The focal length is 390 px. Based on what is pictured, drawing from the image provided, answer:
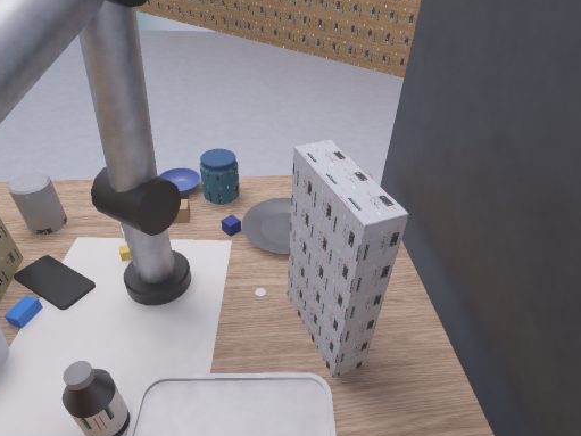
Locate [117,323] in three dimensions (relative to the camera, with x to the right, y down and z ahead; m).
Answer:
(-0.290, 0.179, 0.655)

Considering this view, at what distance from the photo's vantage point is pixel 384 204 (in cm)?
42.8

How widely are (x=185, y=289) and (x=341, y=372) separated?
31.3 centimetres

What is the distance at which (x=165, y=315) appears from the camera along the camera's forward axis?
2.202ft

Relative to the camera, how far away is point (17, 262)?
74.5cm

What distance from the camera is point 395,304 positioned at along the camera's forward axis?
707 mm

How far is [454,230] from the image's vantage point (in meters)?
0.704

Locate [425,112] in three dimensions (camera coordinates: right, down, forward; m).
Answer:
(0.281, -0.217, 0.806)

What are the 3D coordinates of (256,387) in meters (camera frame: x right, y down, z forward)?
(-0.050, 0.253, 0.572)

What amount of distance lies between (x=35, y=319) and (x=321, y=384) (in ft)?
1.603

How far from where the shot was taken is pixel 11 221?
852 millimetres

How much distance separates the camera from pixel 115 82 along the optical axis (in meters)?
0.480

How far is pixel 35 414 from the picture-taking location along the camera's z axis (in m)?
0.535

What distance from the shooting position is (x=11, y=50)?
1.160ft
